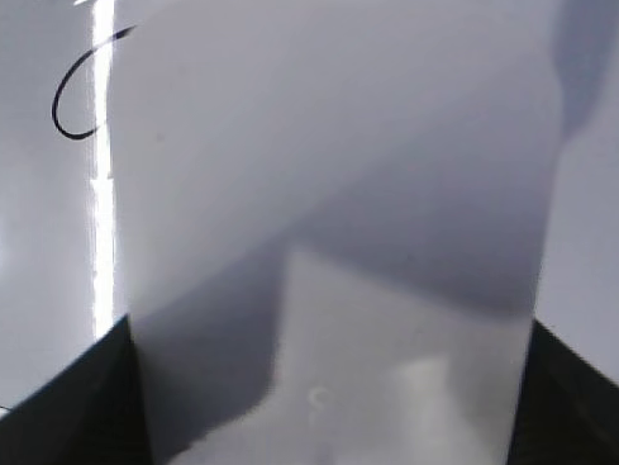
distance camera pixel (224, 399)
Tell me briefly. -> Roughly 101mm.
Is the distance from the camera to pixel (561, 15) smaller than the distance from the camera to pixel (425, 455)? -> No.
Is pixel (356, 293) less than 170mm out from the lens? -> Yes.
